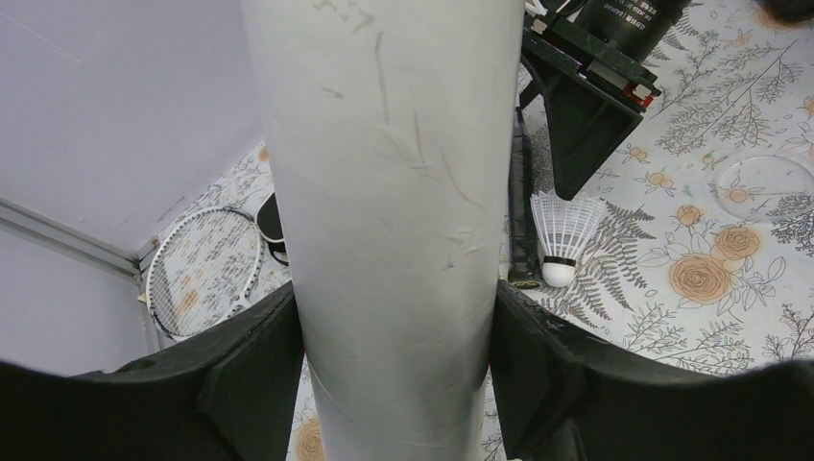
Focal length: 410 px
Q1. Camera view: the shuttlecock at (566, 218) left or right of the gripper?
Options: left | right
A1. right

Q2. Project the fingertip-to-shuttlecock at (566, 218) vector onto the approach axis: how long is it?
Options: 30 cm | 61 cm | 15 cm | 123 cm
A2. 15 cm

